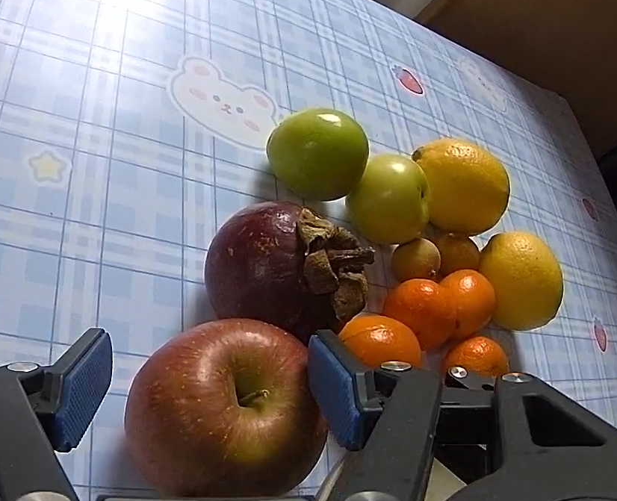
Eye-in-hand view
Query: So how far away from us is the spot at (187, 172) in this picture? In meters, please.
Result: Around 0.244 m.
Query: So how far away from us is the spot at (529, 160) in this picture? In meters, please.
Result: Around 0.487 m.
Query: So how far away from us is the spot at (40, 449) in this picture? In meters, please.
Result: Around 0.069 m.
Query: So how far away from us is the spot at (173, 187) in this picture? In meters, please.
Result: Around 0.236 m.
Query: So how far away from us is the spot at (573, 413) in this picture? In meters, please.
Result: Around 0.084 m.
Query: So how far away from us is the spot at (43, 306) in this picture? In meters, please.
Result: Around 0.180 m.
